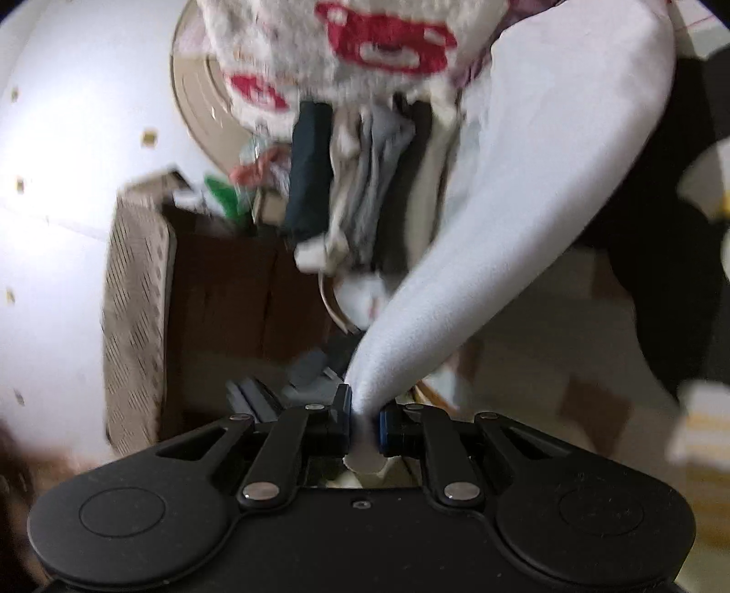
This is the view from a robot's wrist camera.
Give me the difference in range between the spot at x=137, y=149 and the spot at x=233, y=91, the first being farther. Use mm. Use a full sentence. The depth of the spot at x=137, y=149 minus the depth of the spot at x=233, y=91 comes out to 343 mm.
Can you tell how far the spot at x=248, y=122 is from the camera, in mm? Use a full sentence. The z-distance from the camera to the spot at x=248, y=122 is 1040 mm.
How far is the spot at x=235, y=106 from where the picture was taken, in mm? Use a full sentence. The distance between the camera and the spot at x=235, y=106 comes out to 1007 mm.
